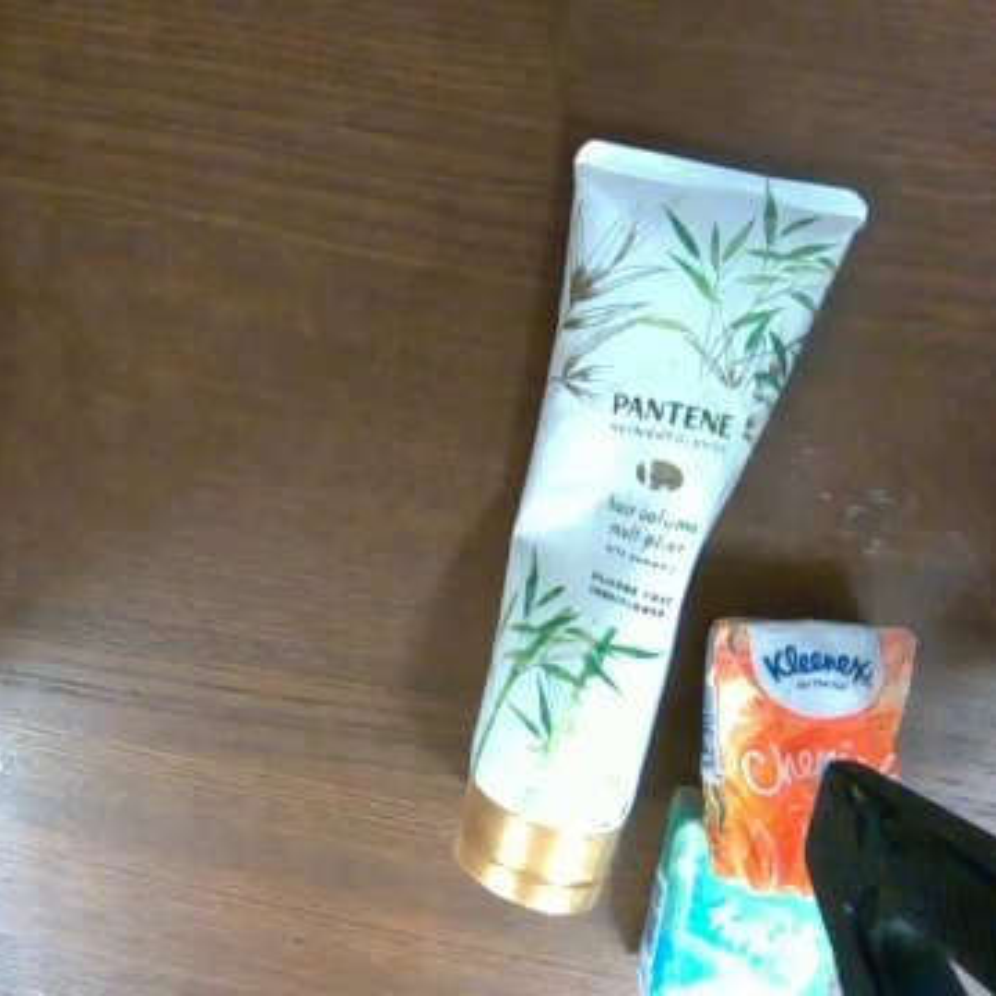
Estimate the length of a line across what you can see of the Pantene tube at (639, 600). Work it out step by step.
Physical size ≈ 21.3 cm
Opposite edges: (579, 912), (724, 168)
Size in pixels = √((724 − 579)² + (912 − 168)²) = 758 px
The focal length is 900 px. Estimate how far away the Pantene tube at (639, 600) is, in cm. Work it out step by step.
Depth = focal length × physical size / size in pixels = 900 × 21.3 / 758 = 25.3 cm
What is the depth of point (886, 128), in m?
0.240
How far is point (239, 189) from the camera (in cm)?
26.6
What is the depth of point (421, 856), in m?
0.314
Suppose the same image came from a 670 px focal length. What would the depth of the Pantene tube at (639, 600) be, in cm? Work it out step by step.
Depth = focal length × physical size / size in pixels = 670 × 21.3 / 758 = 18.8 cm
